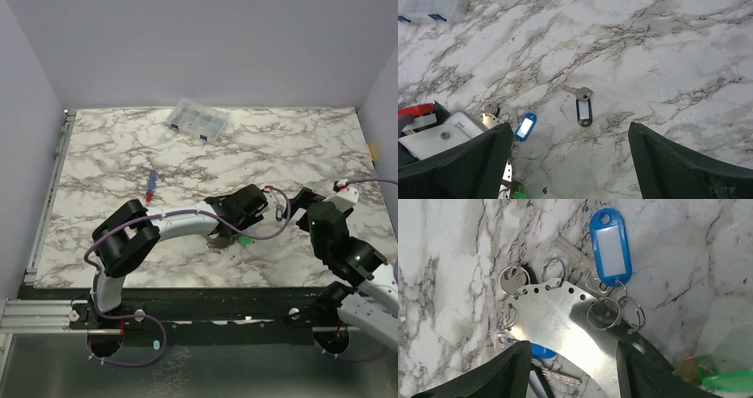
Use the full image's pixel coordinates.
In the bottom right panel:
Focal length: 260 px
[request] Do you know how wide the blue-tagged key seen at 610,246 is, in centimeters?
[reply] About 2.2 centimeters
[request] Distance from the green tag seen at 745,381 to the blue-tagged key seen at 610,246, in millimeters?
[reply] About 110 millimeters
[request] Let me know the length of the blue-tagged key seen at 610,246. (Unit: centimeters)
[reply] About 4.9 centimeters
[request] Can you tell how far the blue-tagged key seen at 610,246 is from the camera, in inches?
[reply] About 6.4 inches
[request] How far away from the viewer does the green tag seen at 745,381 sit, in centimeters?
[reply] About 14.1 centimeters
